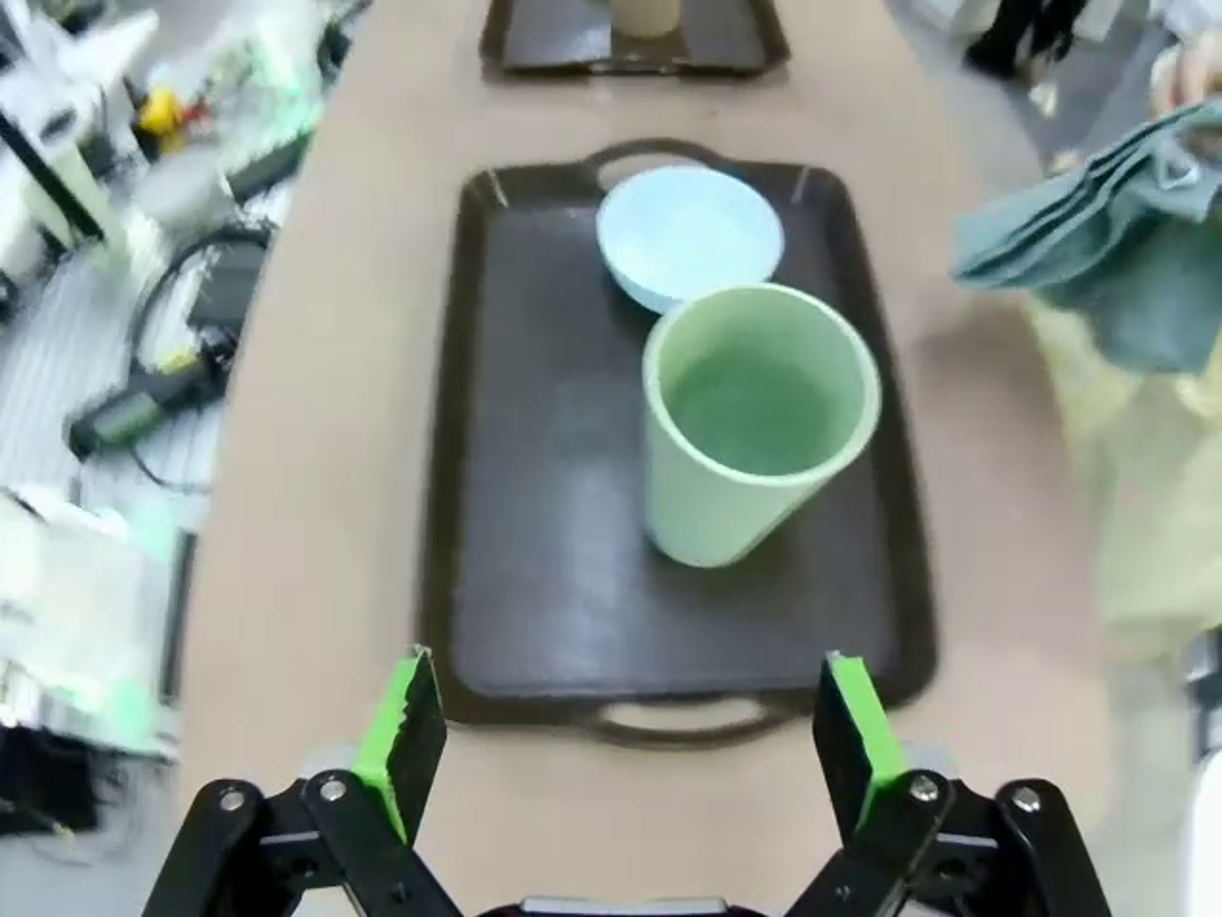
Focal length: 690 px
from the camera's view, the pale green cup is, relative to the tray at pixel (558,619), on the right.
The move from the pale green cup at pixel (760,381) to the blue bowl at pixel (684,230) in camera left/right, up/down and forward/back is 2.7cm to the left, 10.7cm up and 8.9cm forward.
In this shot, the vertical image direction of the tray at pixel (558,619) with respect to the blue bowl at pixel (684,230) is down.
